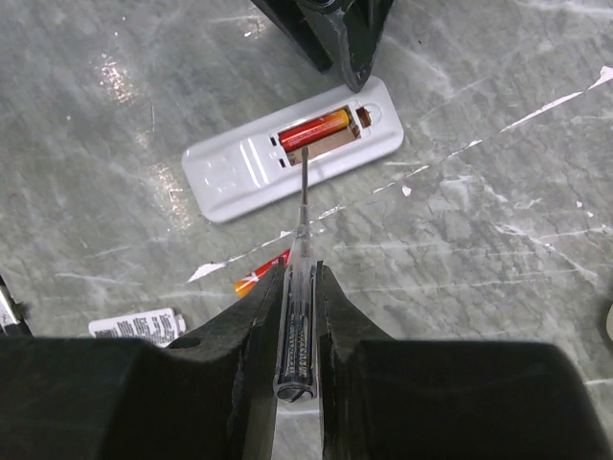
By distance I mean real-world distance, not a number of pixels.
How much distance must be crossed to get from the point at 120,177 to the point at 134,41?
85mm

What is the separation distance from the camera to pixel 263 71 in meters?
0.239

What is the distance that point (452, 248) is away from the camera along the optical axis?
0.250 meters

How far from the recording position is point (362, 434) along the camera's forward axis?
33 millimetres

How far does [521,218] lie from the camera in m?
0.253

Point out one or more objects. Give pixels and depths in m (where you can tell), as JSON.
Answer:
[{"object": "clear-handled screwdriver", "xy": [298, 327]}, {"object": "white remote control", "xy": [240, 168], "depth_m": 0.225}]

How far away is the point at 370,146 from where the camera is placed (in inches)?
9.02

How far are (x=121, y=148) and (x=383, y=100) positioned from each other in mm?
166

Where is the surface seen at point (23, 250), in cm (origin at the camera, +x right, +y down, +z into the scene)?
(-18.1, 1.4, 23.3)

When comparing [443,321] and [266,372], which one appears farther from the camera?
[443,321]

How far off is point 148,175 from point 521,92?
0.250 metres

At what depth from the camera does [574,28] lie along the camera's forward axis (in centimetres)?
25.1

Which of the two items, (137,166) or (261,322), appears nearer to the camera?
(261,322)

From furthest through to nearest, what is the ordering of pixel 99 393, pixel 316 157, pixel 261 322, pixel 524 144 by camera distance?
pixel 524 144 → pixel 316 157 → pixel 261 322 → pixel 99 393

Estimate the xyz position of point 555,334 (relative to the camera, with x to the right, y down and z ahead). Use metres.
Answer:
(0.166, 0.074, 0.257)

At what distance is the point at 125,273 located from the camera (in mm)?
237

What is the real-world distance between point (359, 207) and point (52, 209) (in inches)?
7.63

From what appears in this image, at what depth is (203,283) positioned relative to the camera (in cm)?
24.0
